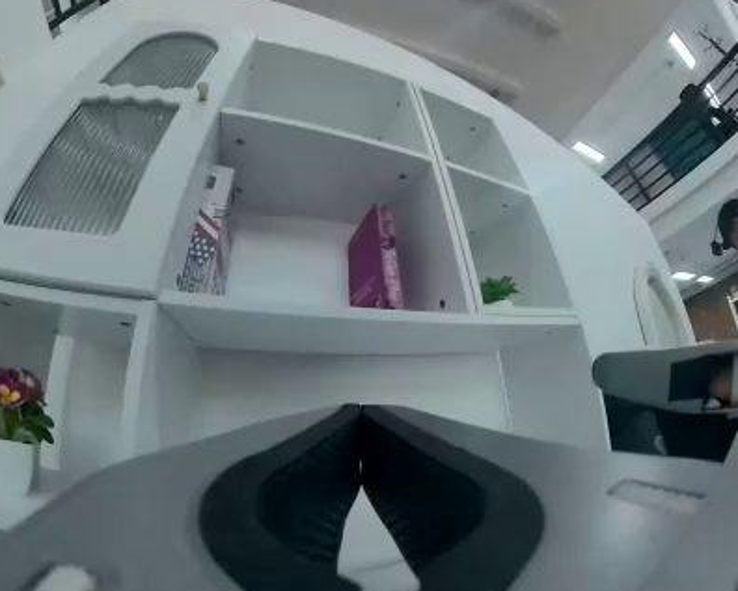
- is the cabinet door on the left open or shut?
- shut
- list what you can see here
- A white shelving unit with a glass-paneled door, two book-like items, a small green plant, a potted flower, the black gripper fingers, and a railing and ceiling lights in the background.
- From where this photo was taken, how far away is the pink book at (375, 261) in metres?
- 0.494 m
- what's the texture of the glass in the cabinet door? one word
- ribbed
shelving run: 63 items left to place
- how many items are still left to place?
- There are 63 items left to place.
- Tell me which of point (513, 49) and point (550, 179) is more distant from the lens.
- point (513, 49)
